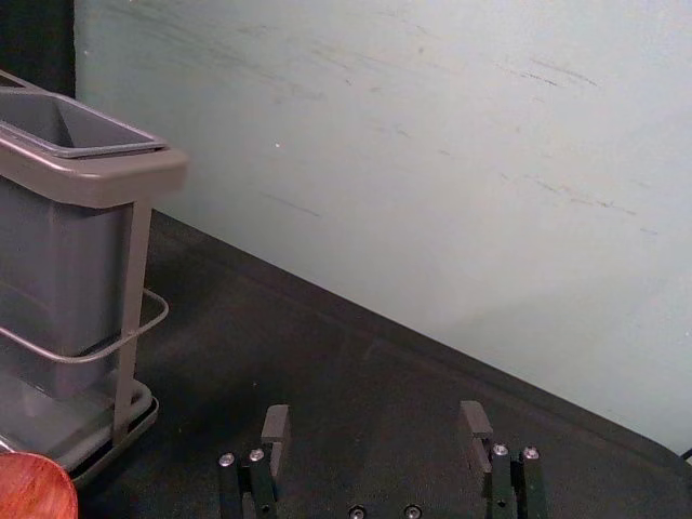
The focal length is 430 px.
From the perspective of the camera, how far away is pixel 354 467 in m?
0.263

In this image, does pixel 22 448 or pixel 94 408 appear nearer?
pixel 22 448

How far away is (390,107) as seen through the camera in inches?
25.15

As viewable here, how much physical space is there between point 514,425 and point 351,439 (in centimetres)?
14.5

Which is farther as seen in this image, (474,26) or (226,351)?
(474,26)

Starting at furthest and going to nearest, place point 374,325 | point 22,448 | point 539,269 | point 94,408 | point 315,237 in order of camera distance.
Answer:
point 315,237, point 539,269, point 374,325, point 94,408, point 22,448

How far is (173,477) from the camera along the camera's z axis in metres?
0.228

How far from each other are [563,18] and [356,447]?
22.23 inches

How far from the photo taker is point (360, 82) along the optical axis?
63.9cm

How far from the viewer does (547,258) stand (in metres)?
0.650

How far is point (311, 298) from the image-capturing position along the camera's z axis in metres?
0.410

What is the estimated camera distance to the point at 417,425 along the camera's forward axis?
0.309 metres

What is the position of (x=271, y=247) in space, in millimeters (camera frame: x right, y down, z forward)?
(-138, -25, 802)

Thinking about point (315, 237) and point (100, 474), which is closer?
point (100, 474)

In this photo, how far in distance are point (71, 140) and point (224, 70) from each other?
1.888 feet

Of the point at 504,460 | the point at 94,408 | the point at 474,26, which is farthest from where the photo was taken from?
the point at 474,26

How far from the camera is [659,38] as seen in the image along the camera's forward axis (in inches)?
20.04

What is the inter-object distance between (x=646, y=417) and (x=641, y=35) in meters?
0.582

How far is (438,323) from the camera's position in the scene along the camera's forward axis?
751mm

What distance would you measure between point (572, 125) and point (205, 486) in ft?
1.962

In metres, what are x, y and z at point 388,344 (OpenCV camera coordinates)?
(0.039, 0.076, 0.384)

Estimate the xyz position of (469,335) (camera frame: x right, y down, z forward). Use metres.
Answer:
(0.217, 0.131, 0.742)

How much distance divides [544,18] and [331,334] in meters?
0.488
